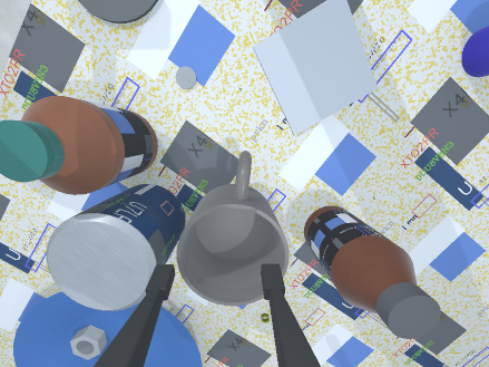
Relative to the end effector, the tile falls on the right.
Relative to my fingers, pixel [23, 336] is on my left.
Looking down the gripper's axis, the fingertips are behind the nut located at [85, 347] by 8.7 cm.
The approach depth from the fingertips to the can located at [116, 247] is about 2.1 cm.
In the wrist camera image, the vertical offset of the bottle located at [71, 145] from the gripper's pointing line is 6.5 cm up.
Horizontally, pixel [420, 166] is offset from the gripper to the right.
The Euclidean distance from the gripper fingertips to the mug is 13.1 cm.
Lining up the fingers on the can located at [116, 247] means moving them 6.7 cm left and 0.2 cm up.
